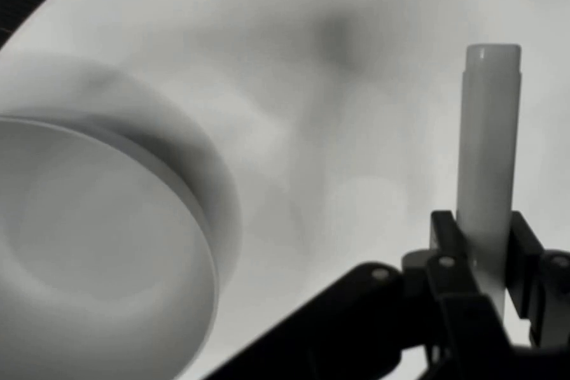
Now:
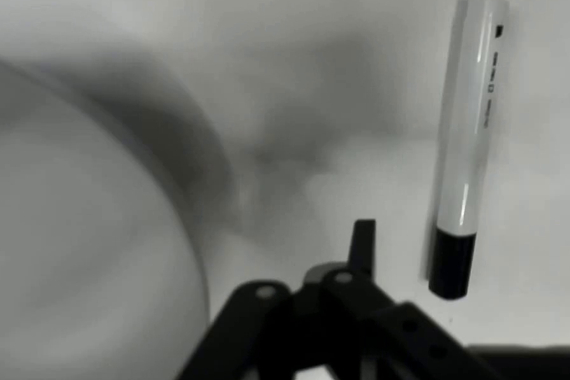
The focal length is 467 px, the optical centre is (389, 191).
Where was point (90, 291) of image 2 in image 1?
[141, 266]
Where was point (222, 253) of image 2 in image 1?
[231, 239]
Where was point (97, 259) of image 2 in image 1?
[146, 244]
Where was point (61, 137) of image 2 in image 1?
[120, 164]
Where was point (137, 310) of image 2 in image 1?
[173, 279]
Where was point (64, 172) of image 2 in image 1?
[123, 186]
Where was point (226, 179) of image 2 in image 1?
[232, 188]
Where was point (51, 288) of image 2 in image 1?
[116, 264]
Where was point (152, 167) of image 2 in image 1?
[182, 190]
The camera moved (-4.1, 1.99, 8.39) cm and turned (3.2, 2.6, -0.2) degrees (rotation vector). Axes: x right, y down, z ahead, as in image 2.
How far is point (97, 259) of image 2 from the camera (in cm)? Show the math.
Match in image 1: (146, 244)
Lens distortion: small
With the camera's turn undone = (146, 244) rotated by (-3.2, -2.6, 0.2) degrees = (116, 271)
Parallax in x = 116 − 97 = 19 px
Pixels from centre = 116 − 389 = -273 px
Depth = (focal length × move right − pixels from centre × move ahead) / parallax = (467 × (-4.1) − (-273) × 8.39) / 19 = (-1914.7 − (-2290.47)) / 19 = 375.77 / 19 = 19.8 cm
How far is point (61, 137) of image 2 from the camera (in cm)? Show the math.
Match in image 1: (120, 164)
Lens distortion: small
With the camera's turn undone = (120, 164) rotated by (-3.2, -2.6, 0.2) degrees = (92, 189)
Parallax in y = 189 − 137 = 52 px
Pixels from centre = 189 − 191 = -2 px
Depth = (focal length × move down − pixels from centre × move ahead) / parallax = (467 × 1.99 − (-2) × 8.39) / 52 = (929.33 − (-16.78)) / 52 = 946.11 / 52 = 18.2 cm
